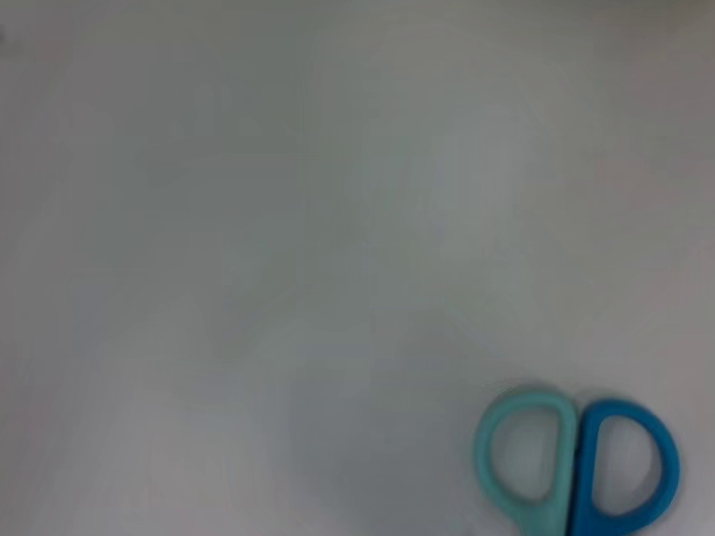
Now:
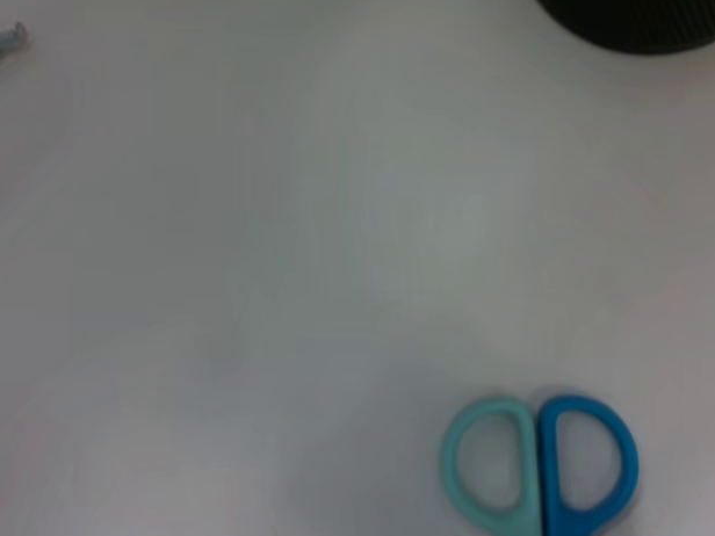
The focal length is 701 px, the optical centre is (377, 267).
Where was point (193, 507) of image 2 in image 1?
[207, 488]
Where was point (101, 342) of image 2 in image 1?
[103, 333]
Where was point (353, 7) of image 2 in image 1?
out of view
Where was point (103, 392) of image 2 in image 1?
[110, 381]
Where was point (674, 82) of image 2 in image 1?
[677, 12]
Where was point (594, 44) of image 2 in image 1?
out of view
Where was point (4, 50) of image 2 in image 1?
out of view
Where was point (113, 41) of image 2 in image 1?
[83, 22]
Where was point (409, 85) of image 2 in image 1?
[390, 40]
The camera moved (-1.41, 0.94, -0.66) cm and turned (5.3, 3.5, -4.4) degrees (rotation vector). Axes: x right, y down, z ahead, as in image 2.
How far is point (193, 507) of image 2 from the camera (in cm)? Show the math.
Same point in image 1: (207, 488)
Lens distortion: small
Without the rotation = (207, 488) rotated by (-5.3, -3.5, 4.4) degrees = (134, 550)
Shift in x = 134 - 193 = -59 px
Pixels from centre = 134 - 377 = -243 px
Depth = (focal length · move right - pixels from centre · move ahead) / shift = (701 · (-1.41) - (-243) · (-0.66)) / (-59) = (-988.41 - 160.38) / (-59) = -1148.79 / (-59) = 19.5 cm
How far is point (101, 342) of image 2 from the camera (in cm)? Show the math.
Same point in image 1: (103, 333)
Lens distortion: small
Without the rotation = (103, 333) rotated by (-5.3, -3.5, 4.4) degrees = (42, 378)
Shift in x = 42 - 101 = -59 px
Pixels from centre = 42 - 377 = -335 px
Depth = (focal length · move right - pixels from centre · move ahead) / shift = (701 · (-1.41) - (-335) · (-0.66)) / (-59) = (-988.41 - 221.1) / (-59) = -1209.51 / (-59) = 20.5 cm
